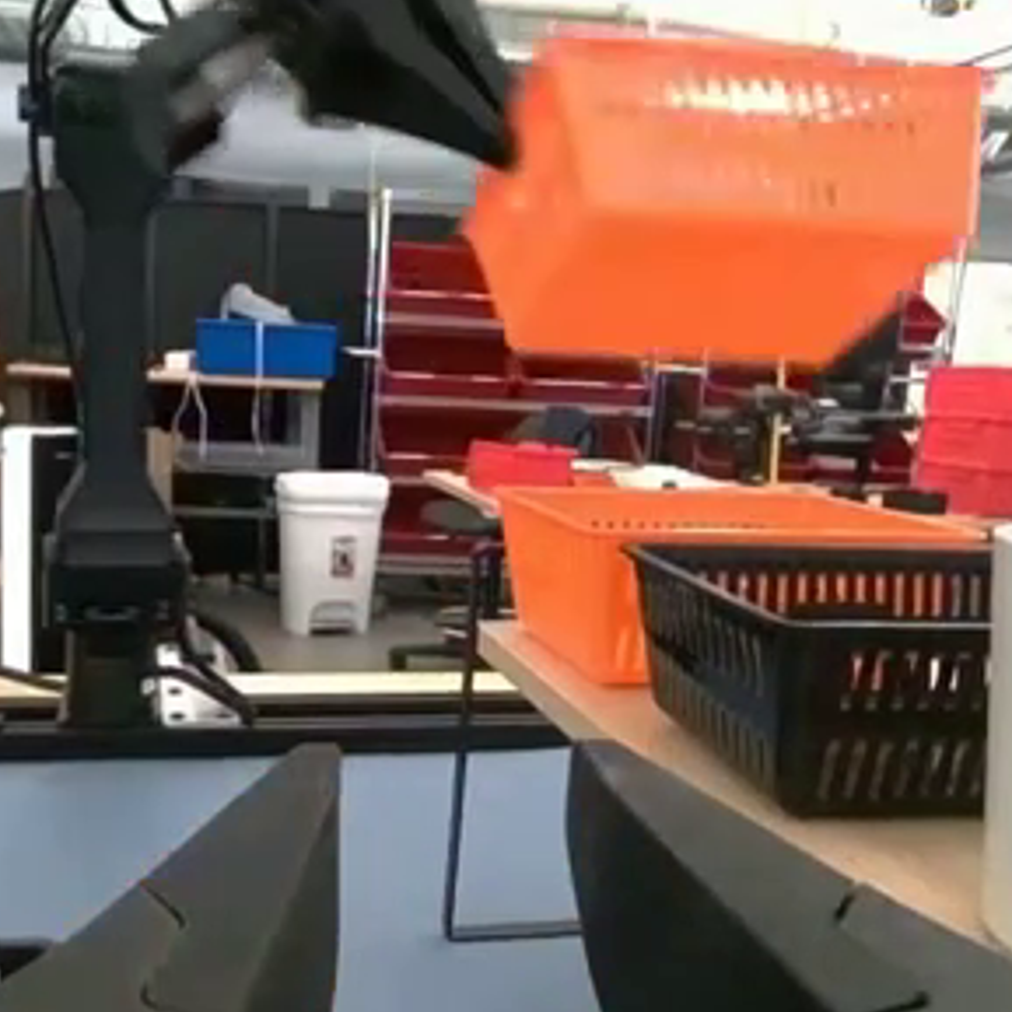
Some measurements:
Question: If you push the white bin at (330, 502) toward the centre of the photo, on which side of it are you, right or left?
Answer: Left.

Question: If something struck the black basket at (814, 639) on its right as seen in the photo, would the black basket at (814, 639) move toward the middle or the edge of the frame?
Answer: The middle.

